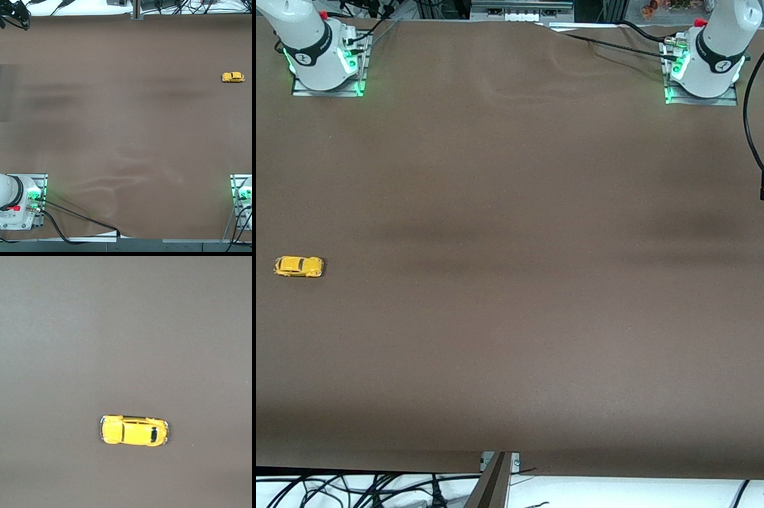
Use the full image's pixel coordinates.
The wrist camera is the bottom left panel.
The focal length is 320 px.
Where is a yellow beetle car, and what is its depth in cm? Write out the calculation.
Pixel: (133, 431)
Endpoints: (99, 428), (168, 433)
Span in the image = sqrt((168 - 99)^2 + (433 - 428)^2) = 69 px
Physical span ≈ 11.2 cm
Depth = focal length * physical span / span in the image = 320 * 11.2 / 69 = 51.9 cm
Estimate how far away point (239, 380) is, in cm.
52.9
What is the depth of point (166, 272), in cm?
49.6
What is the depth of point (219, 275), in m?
0.498
